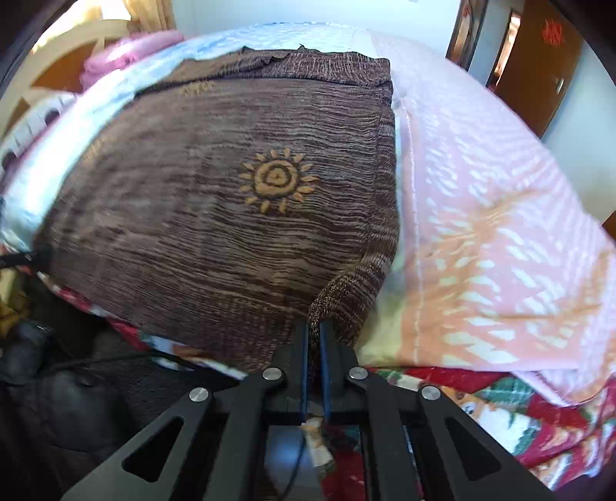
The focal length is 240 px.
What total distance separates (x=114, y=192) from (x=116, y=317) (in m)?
0.118

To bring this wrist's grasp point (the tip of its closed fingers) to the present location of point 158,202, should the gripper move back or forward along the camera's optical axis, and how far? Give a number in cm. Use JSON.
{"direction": "forward", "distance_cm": 2.3}

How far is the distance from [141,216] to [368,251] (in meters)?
0.171

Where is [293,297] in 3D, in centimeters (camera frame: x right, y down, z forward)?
(-0.9, 1.8, 12.7)

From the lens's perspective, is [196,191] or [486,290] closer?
[486,290]

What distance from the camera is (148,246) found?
142 millimetres

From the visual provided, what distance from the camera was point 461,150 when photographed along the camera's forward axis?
180 mm

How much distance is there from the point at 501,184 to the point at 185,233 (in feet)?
0.905

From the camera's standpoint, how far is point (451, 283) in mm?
113

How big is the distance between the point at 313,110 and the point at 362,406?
0.740ft

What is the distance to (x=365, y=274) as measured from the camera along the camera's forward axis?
0.393ft

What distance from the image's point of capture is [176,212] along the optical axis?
0.489 ft

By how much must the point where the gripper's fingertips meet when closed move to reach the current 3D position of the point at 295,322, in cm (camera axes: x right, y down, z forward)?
(-0.9, -0.6, -0.7)

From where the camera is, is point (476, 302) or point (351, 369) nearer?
point (351, 369)

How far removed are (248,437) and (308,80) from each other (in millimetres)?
322

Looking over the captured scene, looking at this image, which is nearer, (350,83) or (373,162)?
(373,162)

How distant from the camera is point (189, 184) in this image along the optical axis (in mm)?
156

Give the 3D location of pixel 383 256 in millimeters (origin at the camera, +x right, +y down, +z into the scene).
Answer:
(41, -4, 129)

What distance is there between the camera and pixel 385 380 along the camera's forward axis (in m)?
0.070

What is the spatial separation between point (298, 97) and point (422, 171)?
0.145 metres

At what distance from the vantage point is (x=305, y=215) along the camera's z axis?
0.475 ft

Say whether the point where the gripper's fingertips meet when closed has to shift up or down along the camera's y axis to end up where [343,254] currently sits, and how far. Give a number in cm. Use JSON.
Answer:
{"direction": "up", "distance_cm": 4.2}

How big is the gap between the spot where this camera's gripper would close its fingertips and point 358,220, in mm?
71

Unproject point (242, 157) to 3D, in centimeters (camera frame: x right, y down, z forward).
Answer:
(-5.3, -8.3, 16.4)

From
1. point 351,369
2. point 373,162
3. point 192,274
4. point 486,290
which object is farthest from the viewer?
point 373,162

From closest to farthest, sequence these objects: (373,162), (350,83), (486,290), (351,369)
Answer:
(351,369)
(486,290)
(373,162)
(350,83)

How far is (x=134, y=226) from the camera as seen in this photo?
147 mm
